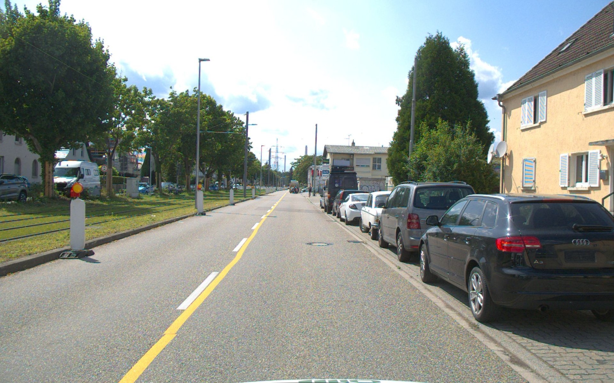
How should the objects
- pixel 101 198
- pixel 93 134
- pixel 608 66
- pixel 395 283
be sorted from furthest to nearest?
1. pixel 101 198
2. pixel 93 134
3. pixel 608 66
4. pixel 395 283

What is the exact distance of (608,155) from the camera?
18.8 meters

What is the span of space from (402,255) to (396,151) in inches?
1196

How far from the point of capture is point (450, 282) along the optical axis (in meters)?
8.49

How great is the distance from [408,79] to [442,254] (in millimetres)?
36609

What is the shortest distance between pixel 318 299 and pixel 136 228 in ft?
35.8

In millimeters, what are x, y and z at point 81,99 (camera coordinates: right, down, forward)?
(-13618, -5037, 30501)

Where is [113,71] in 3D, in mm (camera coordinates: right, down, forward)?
(-12532, -7021, 32507)

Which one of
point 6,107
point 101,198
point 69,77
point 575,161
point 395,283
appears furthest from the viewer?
point 101,198

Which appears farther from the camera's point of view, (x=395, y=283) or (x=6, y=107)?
(x=6, y=107)

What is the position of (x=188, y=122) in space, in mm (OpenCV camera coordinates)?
(-13610, -6969, 56948)

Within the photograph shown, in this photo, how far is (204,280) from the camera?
28.2 ft

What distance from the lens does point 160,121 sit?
181 feet

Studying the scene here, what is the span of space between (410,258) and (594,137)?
12887mm

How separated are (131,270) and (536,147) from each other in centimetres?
2061

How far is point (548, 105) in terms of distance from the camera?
23236 millimetres

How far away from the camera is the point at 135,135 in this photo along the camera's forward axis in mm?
54656

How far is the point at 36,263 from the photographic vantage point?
32.4 ft

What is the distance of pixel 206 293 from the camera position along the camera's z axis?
26.0 feet

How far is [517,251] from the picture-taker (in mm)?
5554

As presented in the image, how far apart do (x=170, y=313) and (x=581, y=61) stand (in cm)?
1949

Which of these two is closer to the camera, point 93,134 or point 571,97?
point 571,97

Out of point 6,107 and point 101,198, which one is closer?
point 6,107
